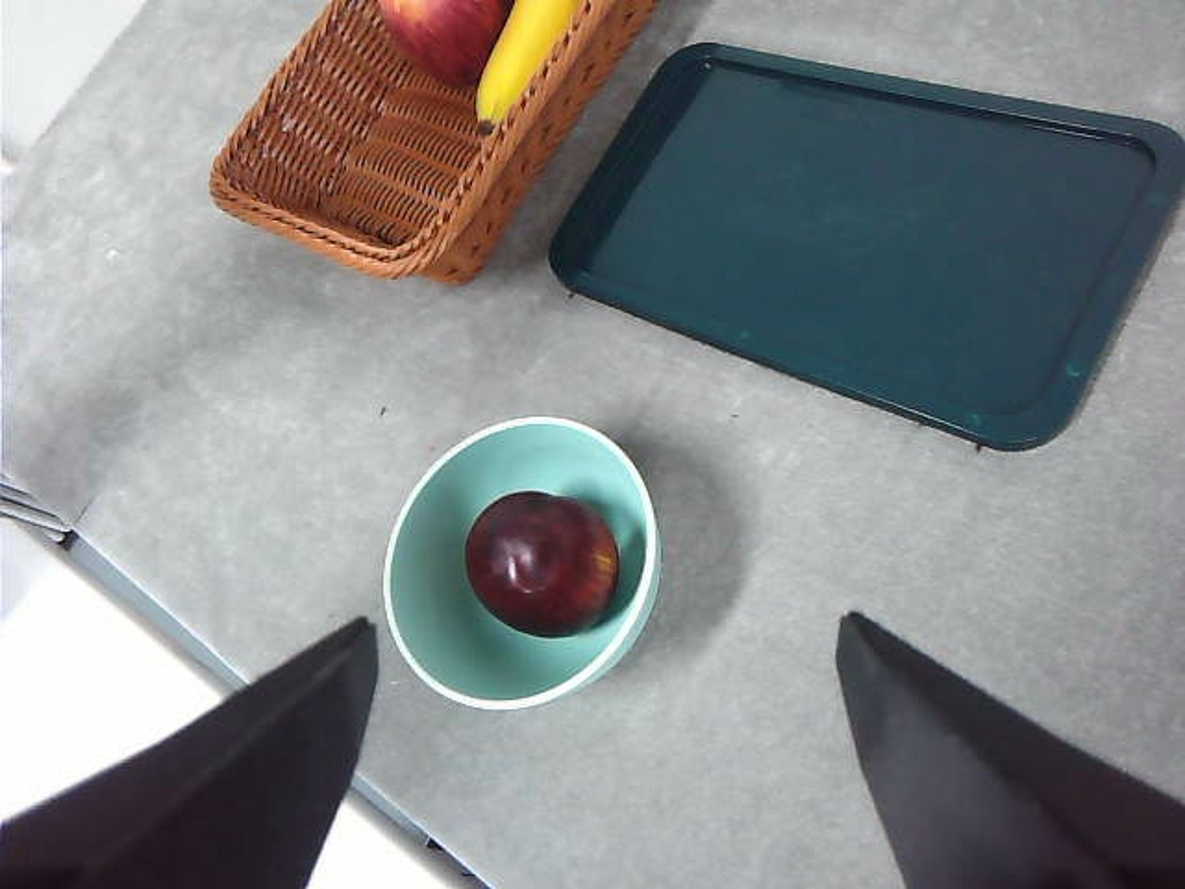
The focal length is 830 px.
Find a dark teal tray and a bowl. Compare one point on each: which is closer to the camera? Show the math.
Dark teal tray: at (871, 241), depth ≈ 39.0 cm
Bowl: at (430, 612), depth ≈ 35.0 cm
Comparison: 35.0 < 39.0
Closer to the camera: bowl
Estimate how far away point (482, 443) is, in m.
0.369
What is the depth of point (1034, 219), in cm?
36.5
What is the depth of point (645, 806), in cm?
33.5
